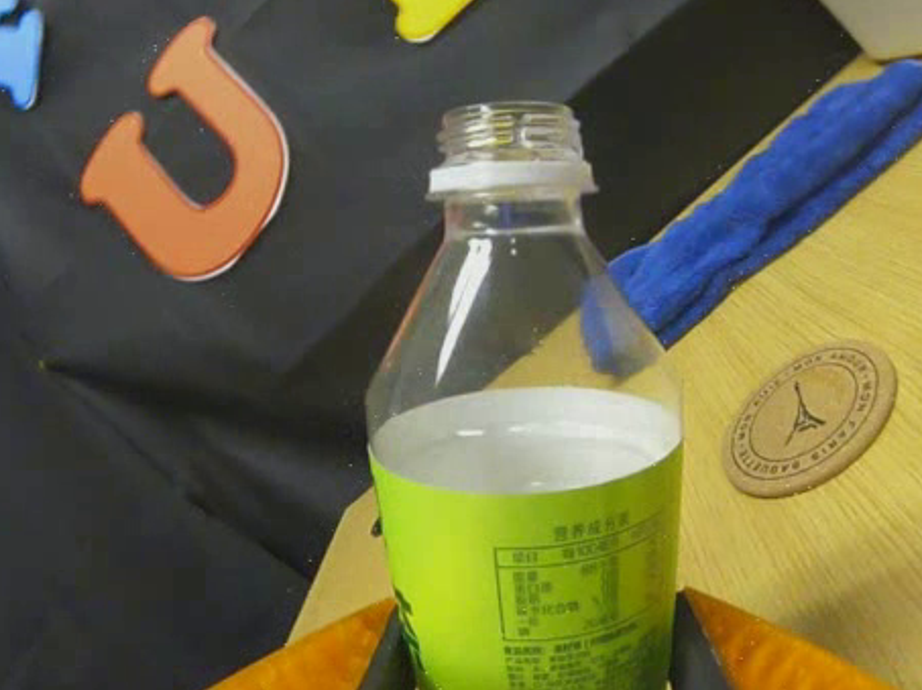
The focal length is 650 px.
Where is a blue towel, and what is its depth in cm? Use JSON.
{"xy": [880, 112], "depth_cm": 36.1}
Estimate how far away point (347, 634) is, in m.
0.12
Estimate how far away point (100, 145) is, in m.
0.67
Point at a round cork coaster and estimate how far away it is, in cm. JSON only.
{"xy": [817, 412], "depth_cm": 25.2}
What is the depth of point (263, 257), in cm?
68.6
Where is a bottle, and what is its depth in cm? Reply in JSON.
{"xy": [526, 422], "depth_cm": 9.9}
